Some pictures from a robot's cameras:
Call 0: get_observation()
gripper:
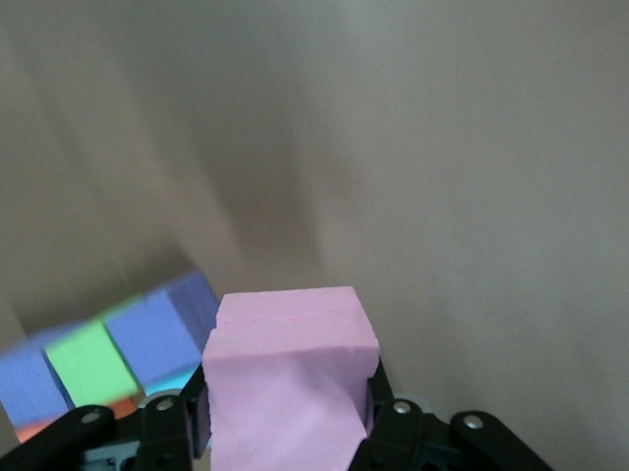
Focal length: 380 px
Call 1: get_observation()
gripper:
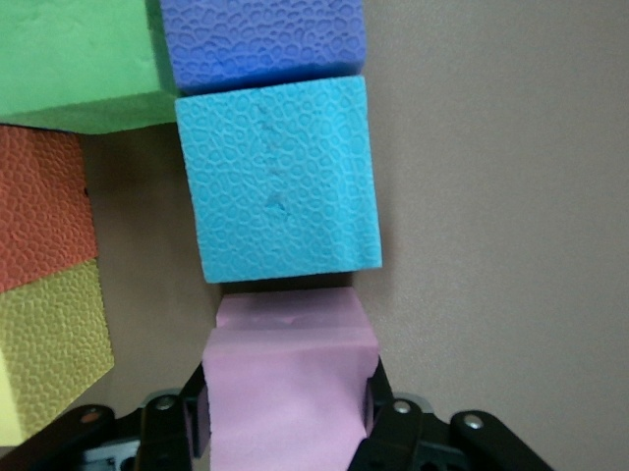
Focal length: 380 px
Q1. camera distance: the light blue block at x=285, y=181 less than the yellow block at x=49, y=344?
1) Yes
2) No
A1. 1

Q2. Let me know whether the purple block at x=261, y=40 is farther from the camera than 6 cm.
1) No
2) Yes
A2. 2

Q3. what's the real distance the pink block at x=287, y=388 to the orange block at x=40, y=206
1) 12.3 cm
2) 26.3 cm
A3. 1

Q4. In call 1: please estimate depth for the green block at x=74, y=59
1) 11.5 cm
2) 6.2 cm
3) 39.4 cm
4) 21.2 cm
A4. 1

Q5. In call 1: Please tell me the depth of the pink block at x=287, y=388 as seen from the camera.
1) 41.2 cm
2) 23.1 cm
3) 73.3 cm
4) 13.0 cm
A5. 4

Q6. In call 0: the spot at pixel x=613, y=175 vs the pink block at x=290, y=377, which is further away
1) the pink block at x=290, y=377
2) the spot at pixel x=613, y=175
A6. 2

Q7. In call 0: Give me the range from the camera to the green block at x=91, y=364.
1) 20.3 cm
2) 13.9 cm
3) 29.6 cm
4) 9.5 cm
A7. 3

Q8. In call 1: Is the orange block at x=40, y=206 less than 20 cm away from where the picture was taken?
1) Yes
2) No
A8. 1

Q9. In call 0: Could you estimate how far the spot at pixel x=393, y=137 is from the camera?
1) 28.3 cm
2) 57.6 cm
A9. 1

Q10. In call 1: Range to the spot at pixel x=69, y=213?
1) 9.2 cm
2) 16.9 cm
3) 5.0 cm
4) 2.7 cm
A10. 2

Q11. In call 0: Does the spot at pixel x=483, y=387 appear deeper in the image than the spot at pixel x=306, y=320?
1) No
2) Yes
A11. 2

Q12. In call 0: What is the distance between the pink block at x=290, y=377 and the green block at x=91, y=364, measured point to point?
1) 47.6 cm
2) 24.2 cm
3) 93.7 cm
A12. 2

